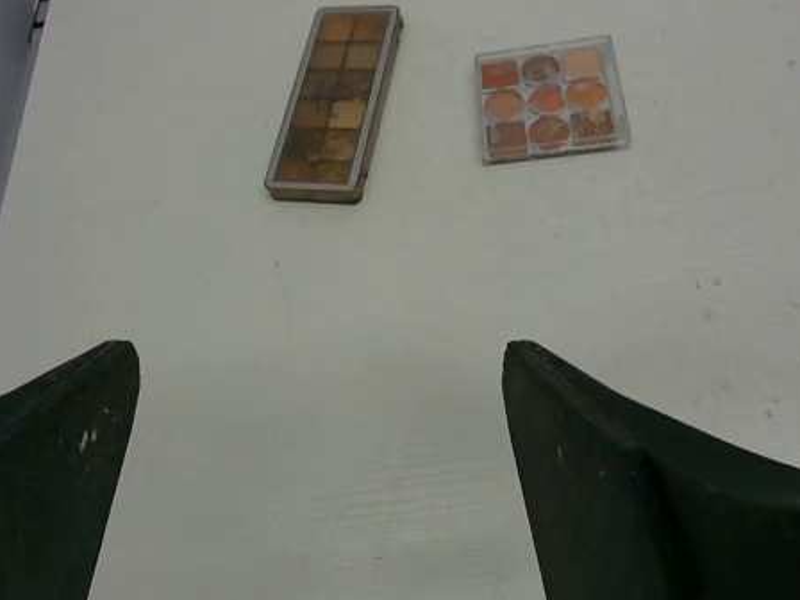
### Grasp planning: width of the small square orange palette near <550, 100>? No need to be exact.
Around 7 cm.

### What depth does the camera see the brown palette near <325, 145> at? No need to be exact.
Around 37 cm.

